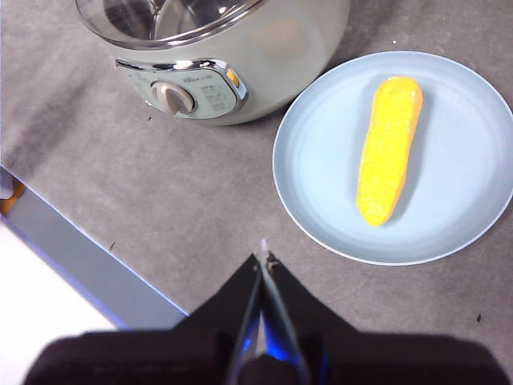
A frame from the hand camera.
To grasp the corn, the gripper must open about 3.6 centimetres.
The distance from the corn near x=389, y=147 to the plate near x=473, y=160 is 7.4 centimetres.
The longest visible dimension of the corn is 13.1 centimetres.
